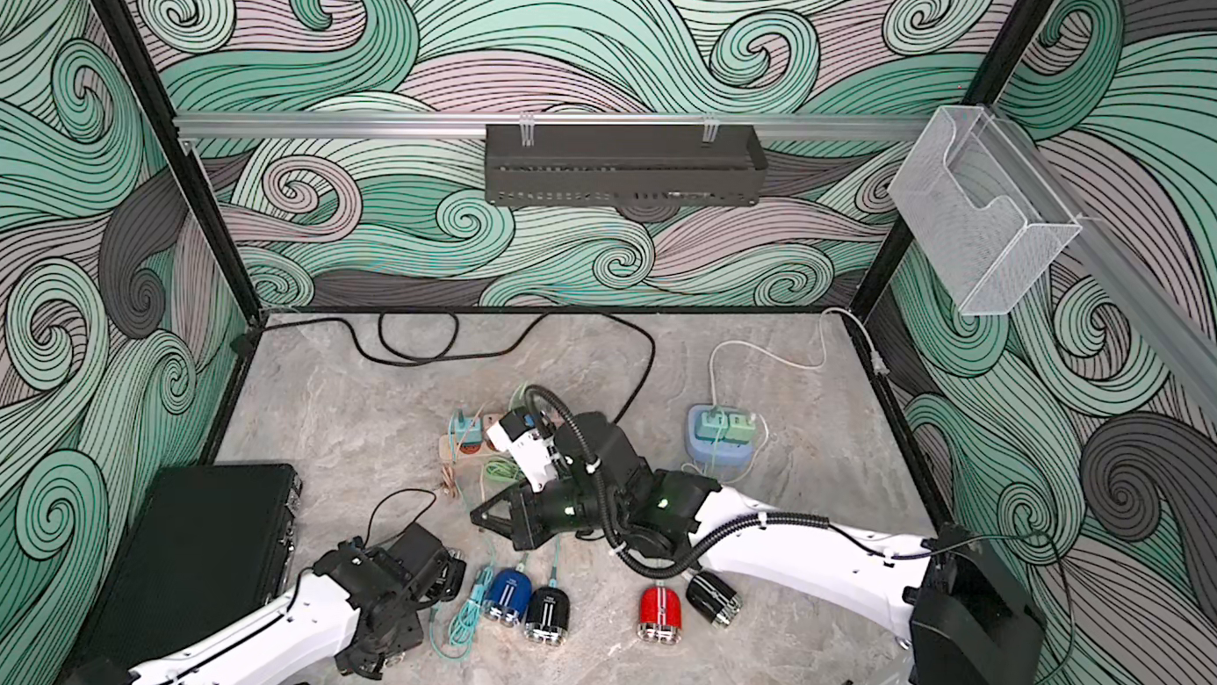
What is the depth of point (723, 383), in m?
1.119
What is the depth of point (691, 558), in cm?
55.3
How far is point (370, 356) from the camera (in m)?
1.163
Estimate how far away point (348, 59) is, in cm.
91.7
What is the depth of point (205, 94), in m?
0.951
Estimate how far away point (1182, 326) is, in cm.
64.8
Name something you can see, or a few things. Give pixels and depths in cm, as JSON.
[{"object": "black electric shaver", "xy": [549, 616], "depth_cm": 83.5}, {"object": "white power strip cable", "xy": [882, 366], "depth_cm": 118.9}, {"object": "black power strip cable", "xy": [422, 337], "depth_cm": 120.3}]
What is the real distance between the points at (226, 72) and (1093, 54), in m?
1.132
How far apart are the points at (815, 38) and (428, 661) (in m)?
0.994
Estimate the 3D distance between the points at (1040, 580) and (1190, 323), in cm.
38.3
